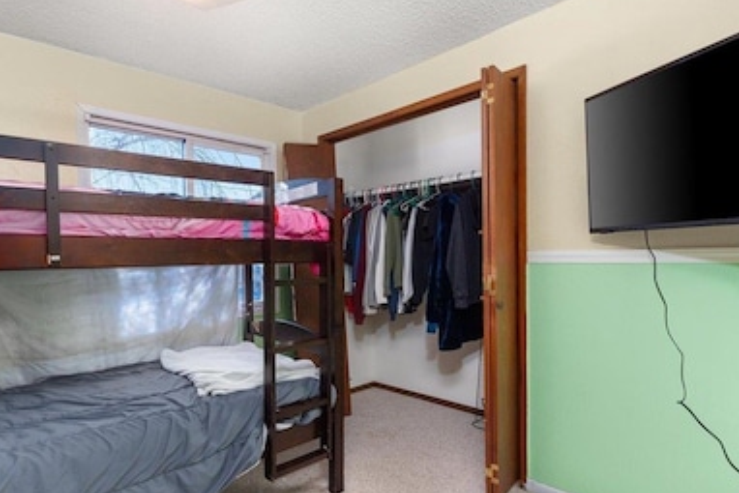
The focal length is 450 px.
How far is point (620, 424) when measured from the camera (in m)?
1.89

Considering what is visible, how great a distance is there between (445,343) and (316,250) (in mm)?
1196

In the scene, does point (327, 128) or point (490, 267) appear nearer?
point (490, 267)

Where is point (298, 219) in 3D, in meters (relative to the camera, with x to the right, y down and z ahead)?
(-0.32, -0.11, 2.01)

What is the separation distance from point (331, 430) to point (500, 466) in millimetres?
765

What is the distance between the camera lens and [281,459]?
2279mm

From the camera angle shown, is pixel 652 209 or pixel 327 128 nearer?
pixel 652 209

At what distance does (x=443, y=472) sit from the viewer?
2.26 meters

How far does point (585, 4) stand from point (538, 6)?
0.19m

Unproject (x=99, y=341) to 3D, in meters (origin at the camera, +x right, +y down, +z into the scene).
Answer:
(-1.44, 0.51, 2.29)

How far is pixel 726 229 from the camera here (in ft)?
5.58

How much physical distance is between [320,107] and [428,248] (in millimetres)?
1290

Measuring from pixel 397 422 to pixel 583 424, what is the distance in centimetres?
131

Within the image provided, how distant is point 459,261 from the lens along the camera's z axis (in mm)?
2742

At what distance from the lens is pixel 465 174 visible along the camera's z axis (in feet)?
9.97

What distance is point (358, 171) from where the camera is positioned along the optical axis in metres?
3.86

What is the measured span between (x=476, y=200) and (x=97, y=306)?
2.26 meters

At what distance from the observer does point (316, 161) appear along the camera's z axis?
3219 millimetres

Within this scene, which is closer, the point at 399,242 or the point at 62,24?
the point at 62,24

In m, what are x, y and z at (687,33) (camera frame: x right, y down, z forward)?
(1.17, -0.78, 1.82)

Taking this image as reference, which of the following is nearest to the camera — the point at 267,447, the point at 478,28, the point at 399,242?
the point at 267,447

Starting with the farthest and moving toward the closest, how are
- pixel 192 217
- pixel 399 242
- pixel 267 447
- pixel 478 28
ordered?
pixel 399 242 → pixel 478 28 → pixel 267 447 → pixel 192 217

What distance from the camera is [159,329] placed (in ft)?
8.28
